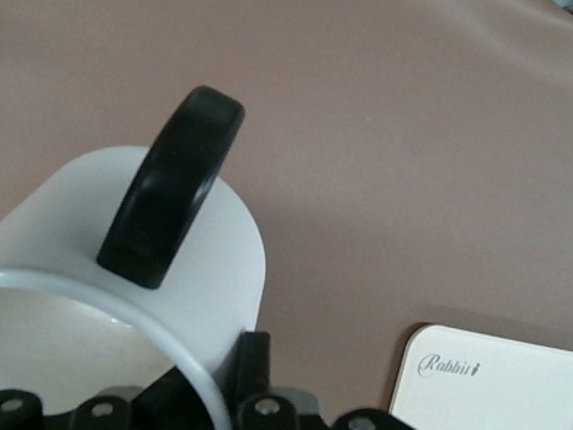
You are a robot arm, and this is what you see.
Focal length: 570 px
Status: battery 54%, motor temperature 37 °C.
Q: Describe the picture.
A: A white mug with a black handle sits by black gripper parts on a plain pinkish-brown surface, with the corner of a white object marked "Rabbit" at the lower right.
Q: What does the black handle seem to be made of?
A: The black handle looks like it's made of glossy plastic or glazed ceramic.
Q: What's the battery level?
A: The battery level is 54%.
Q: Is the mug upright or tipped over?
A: The mug seems to be upright, with its open rim facing the camera.
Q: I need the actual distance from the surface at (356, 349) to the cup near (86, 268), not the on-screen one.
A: ~52.4 cm.
